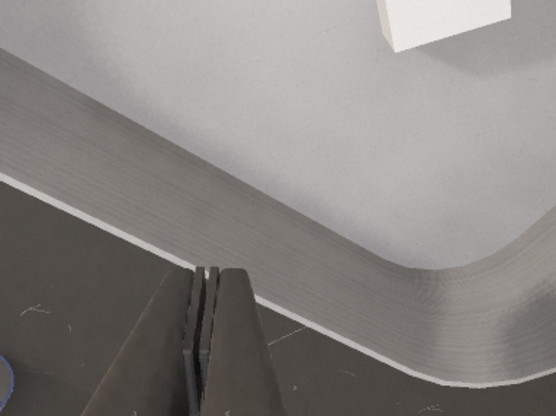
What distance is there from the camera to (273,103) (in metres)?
0.160

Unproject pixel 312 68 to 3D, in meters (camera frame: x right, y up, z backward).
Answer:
(0.010, 0.042, -0.154)

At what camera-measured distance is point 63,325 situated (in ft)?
0.721

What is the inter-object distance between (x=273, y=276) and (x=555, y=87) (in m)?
0.104

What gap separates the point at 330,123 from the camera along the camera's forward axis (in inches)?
6.47

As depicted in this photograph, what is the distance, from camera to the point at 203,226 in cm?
14.4

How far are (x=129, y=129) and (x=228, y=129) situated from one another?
31 millimetres

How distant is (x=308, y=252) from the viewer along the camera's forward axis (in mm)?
167

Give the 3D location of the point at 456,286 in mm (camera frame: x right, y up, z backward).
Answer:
(66, -29, -191)

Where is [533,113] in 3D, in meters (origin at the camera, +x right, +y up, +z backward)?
(0.081, 0.030, -0.163)

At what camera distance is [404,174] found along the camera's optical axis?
17.5cm

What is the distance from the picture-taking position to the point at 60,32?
0.147m

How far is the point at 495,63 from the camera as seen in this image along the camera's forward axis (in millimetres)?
154

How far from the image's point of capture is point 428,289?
0.190 m
